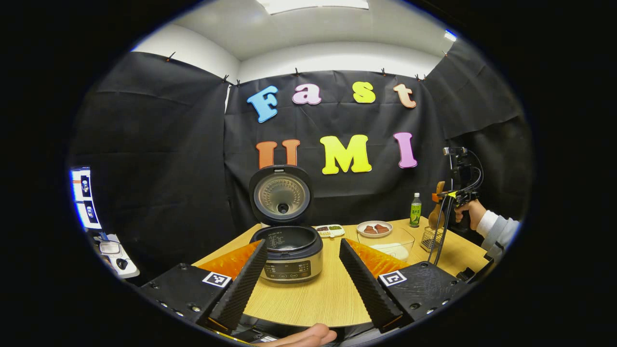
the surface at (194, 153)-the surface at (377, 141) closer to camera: The surface at (194, 153)
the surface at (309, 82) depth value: 1049 mm
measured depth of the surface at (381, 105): 1006 mm
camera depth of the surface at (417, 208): 665 mm
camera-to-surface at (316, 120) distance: 1066 mm
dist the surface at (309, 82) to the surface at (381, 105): 622 mm
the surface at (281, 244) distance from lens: 531 mm
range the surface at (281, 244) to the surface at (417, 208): 722 mm
